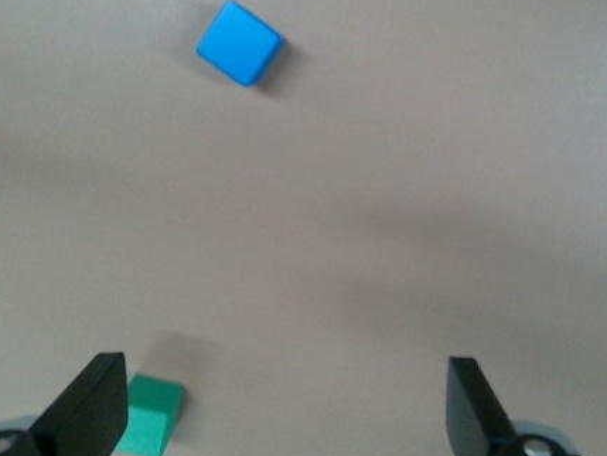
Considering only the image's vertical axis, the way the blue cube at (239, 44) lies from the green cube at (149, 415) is up.
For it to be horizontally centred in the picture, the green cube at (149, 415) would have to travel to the right.
